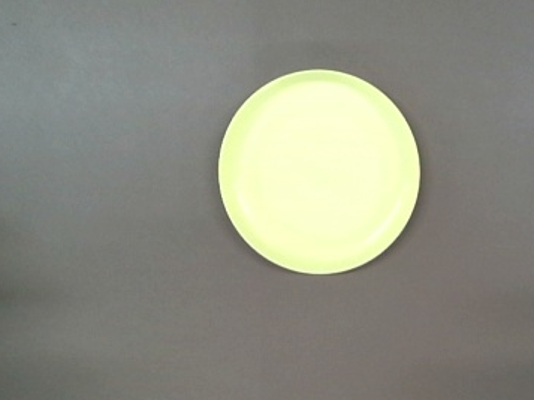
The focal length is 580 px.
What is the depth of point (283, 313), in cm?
57.0
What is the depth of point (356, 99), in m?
0.524
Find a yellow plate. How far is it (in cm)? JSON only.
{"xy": [317, 170], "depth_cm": 54.0}
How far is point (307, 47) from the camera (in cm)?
52.3
